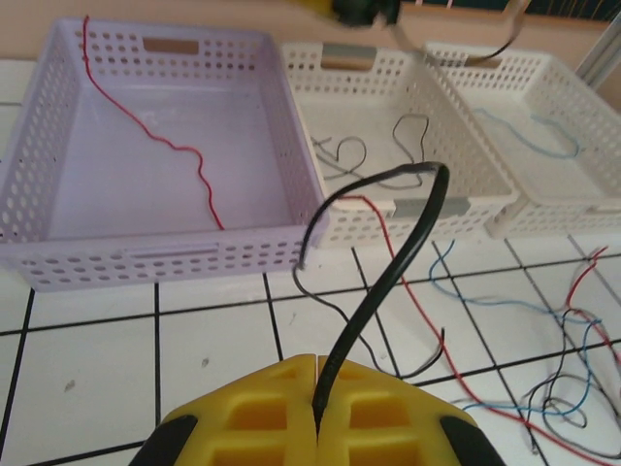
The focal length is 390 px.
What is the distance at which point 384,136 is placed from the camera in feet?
1.781

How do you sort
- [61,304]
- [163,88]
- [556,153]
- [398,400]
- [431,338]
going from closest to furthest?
[398,400] → [61,304] → [431,338] → [163,88] → [556,153]

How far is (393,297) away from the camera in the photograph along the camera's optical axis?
0.387 meters

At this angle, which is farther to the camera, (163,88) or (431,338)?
(163,88)

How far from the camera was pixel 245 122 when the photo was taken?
0.506 metres

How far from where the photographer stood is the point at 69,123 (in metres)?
0.440

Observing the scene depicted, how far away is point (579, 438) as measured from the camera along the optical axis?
13.05 inches

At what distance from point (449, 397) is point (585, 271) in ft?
0.851

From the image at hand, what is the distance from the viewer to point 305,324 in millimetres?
351

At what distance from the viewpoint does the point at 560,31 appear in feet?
2.283

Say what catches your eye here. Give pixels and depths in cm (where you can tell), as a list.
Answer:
- black cable [403, 250]
- purple basket [146, 260]: 31.0 cm

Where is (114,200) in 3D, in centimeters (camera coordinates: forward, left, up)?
(39.4, 20.1, 3.6)

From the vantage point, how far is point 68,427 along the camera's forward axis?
27.0 cm

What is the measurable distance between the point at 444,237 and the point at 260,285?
21.6 centimetres

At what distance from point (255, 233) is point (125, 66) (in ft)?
1.128

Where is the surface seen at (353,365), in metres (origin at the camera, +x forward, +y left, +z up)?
(0.085, -0.010, -0.029)

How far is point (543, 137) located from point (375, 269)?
434mm

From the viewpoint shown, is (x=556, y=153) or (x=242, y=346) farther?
(x=556, y=153)
